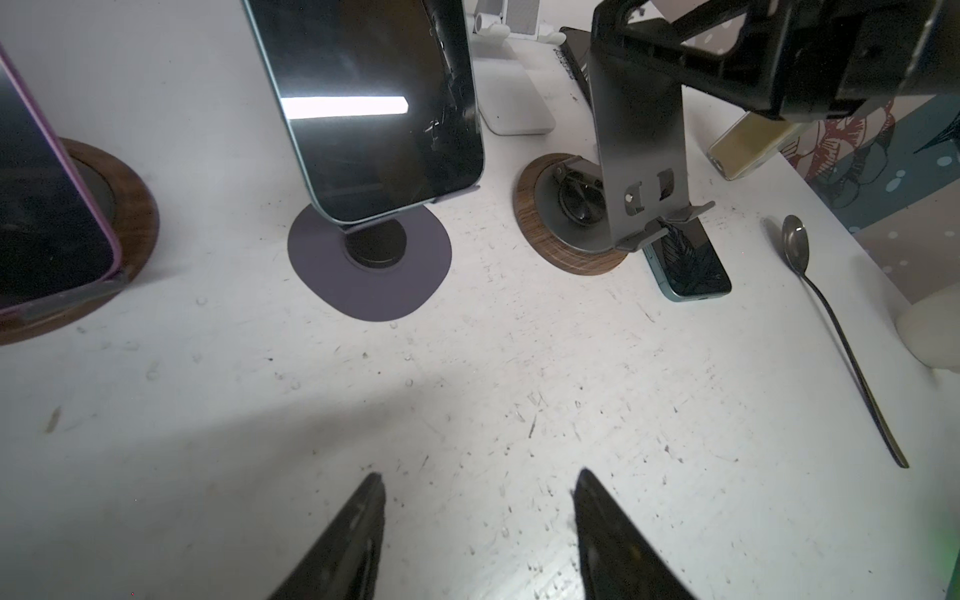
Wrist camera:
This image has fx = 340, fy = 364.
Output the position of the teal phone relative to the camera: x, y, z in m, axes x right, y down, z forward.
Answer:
(0.165, -0.018, 0.264)
